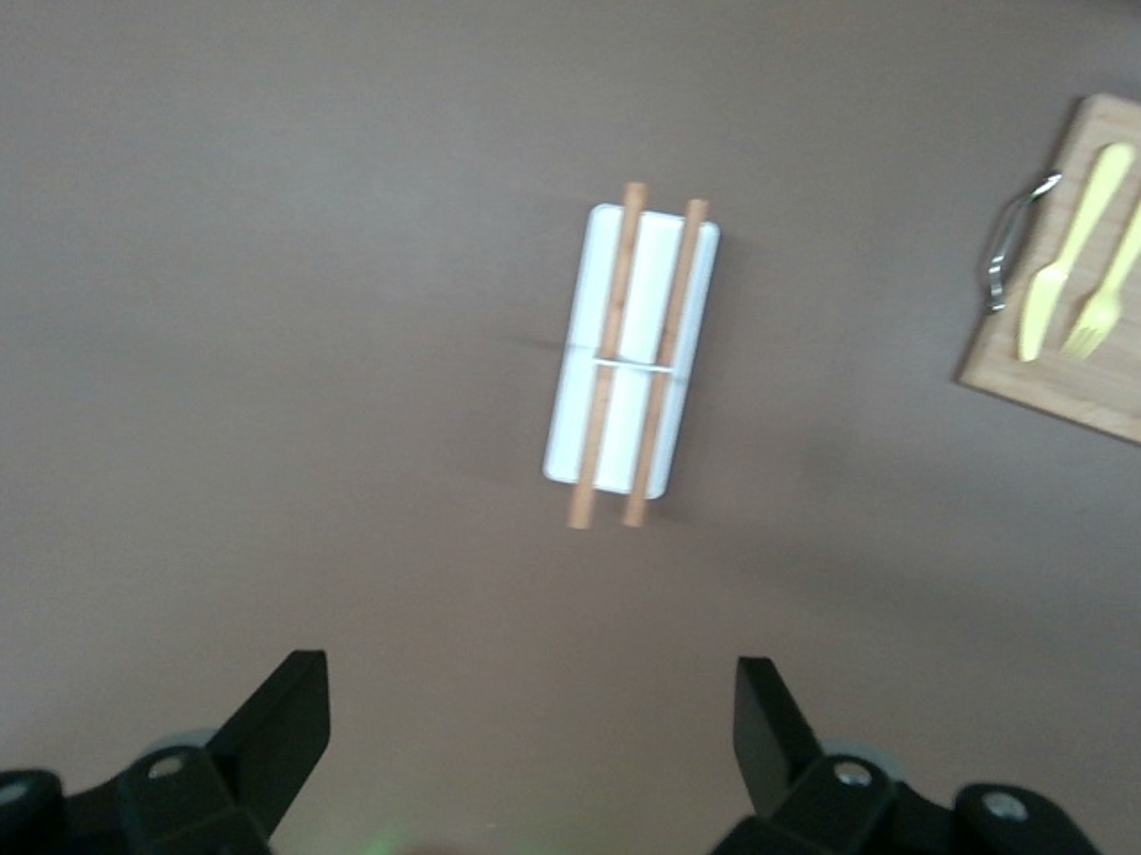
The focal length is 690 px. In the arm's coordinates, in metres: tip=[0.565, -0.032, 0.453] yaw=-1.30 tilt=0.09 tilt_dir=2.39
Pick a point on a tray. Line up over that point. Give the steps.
Tray: pixel (566, 428)
Going straight down, the gripper lands at: (597, 457)
Gap right in the picture ~ -0.033 m
Gap up in the picture ~ 0.009 m
Picture right, in the arm's axes = (cos(yaw), sin(yaw)) = (cos(-1.30), sin(-1.30)) = (0.267, -0.964)
Picture up, in the arm's axes = (-sin(yaw), cos(yaw)) = (0.964, 0.267)
Move = gap right * picture right + gap up * picture up = -0.033 * (0.267, -0.964) + 0.009 * (0.964, 0.267) = (0.000, 0.034) m
New position = tip + move = (0.565, -0.032) + (0.000, 0.034) = (0.565, 0.002) m
Length of the move = sqrt(0.000**2 + 0.034**2) = 0.034 m
Lined up before moving (within 0.02 m)? 0.034 >= 0.02, so no
